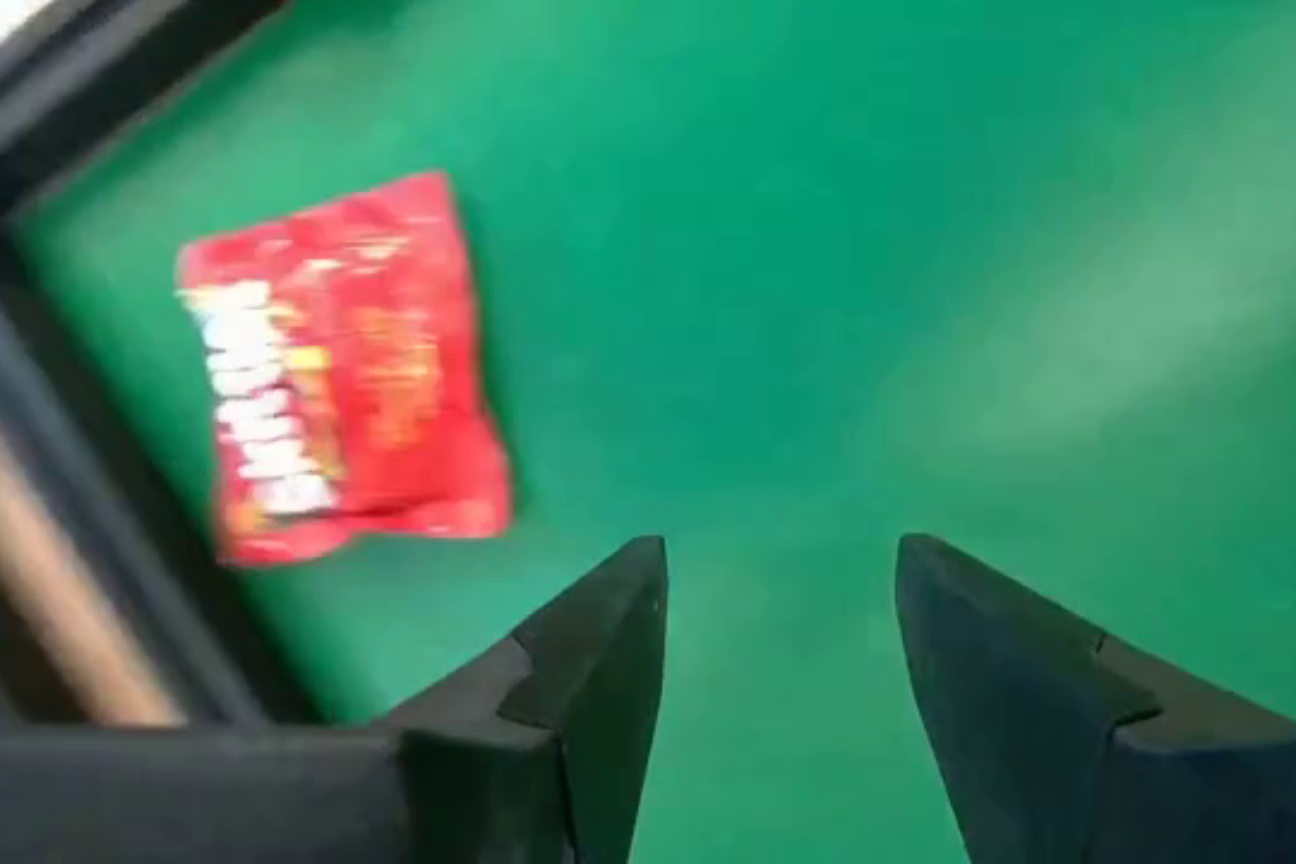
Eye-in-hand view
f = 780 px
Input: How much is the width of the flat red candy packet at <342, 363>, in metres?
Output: roughly 0.058 metres
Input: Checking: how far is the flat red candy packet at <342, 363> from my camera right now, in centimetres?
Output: About 17.3 centimetres from the camera.
